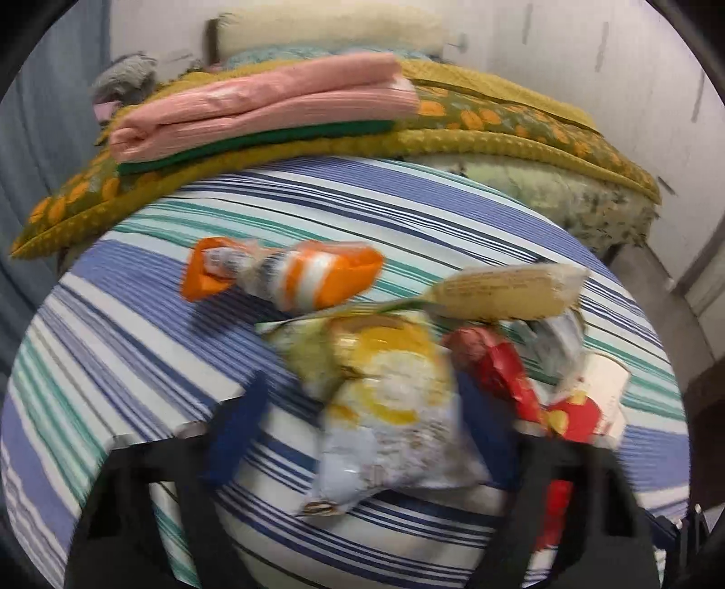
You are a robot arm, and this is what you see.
The difference in camera distance, point (234, 107) minus point (320, 505), is 12.2 cm.
Point (249, 239) and point (320, 505) are 17.7 cm apart.
Comparing point (249, 239) with point (146, 342), the object at greater depth is point (249, 239).
The actual distance between point (234, 107) and point (554, 274) is close to 28.7 cm.
Point (259, 108) sits 20.7 cm from the camera.
